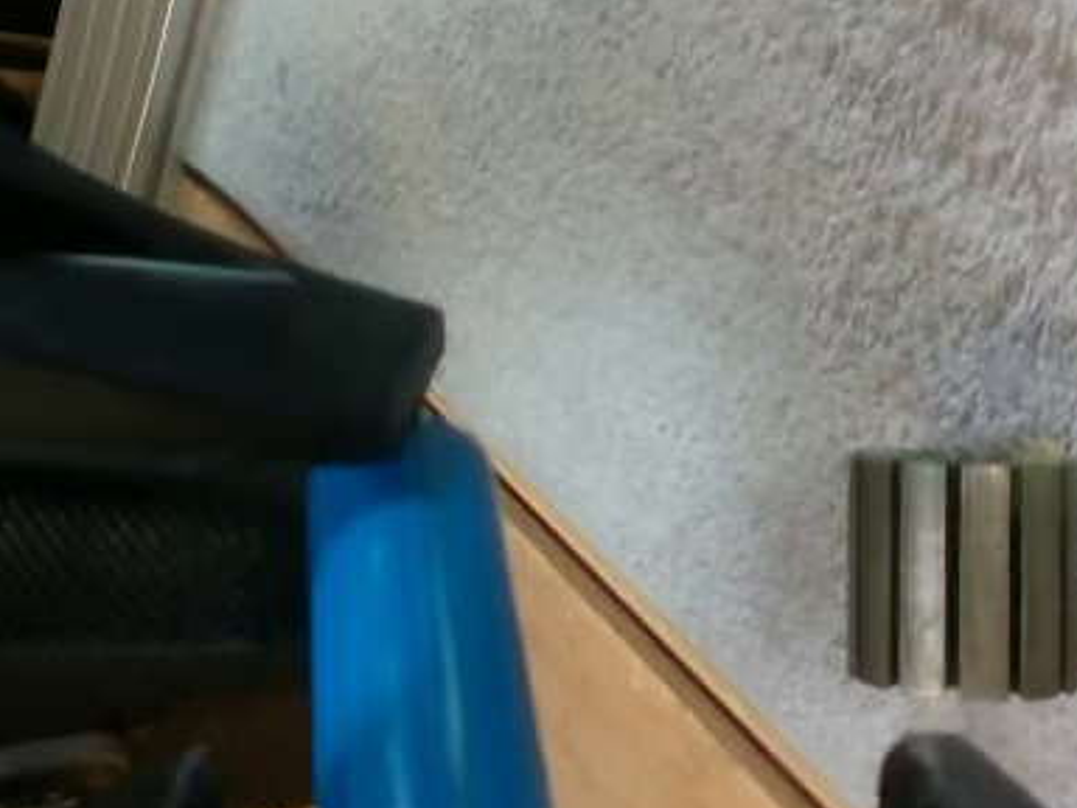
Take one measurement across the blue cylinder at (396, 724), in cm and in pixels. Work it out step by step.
Actual size: about 1.8 cm
Edges: (312, 729), (533, 718)
Size in pixels = sqrt((533 - 312)^2 + (729 - 718)^2) = 221 px
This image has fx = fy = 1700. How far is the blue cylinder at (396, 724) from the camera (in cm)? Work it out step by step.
Distance = focal length * actual size / size in pixels = 1700 * 1.8 / 221 = 13.8 cm
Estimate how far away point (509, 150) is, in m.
0.439
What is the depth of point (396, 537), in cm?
14.7
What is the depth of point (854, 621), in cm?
31.1
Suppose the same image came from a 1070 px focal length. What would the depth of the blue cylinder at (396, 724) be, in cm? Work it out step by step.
Distance = focal length * actual size / size in pixels = 1070 * 1.8 / 221 = 8.7 cm
